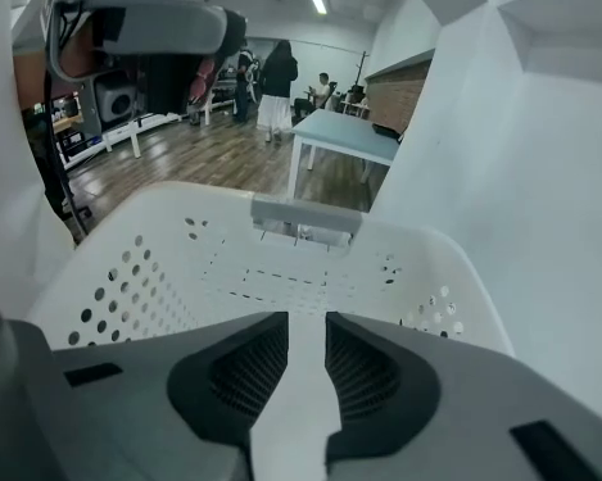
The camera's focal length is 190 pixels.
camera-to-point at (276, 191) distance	198 centimeters.
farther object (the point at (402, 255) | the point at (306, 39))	The point at (306, 39).
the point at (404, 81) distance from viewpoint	149 centimeters.
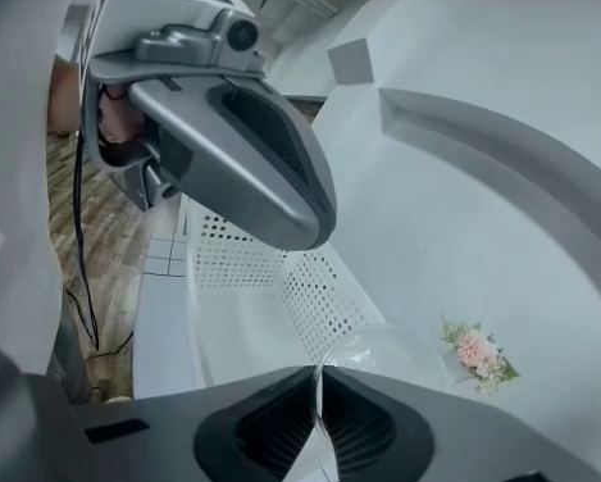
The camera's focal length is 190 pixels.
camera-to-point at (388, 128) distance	87 centimeters.
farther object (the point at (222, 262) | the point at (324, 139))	The point at (324, 139).
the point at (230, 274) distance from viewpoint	41 centimeters.
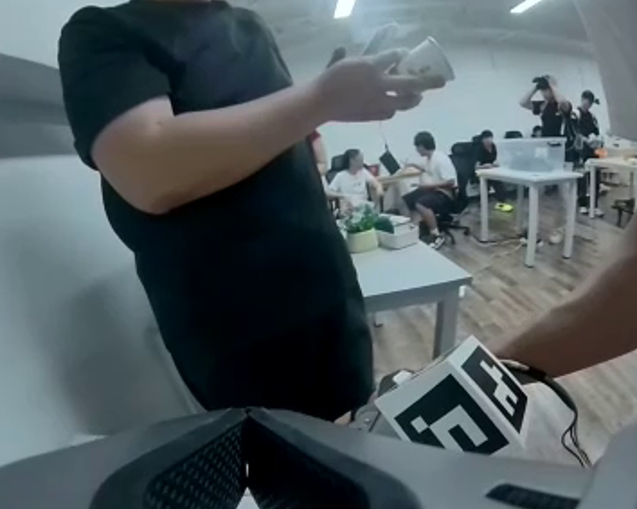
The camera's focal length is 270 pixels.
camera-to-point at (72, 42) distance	22 centimeters.
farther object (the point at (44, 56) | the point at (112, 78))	The point at (44, 56).
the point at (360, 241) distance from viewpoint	103 centimeters.
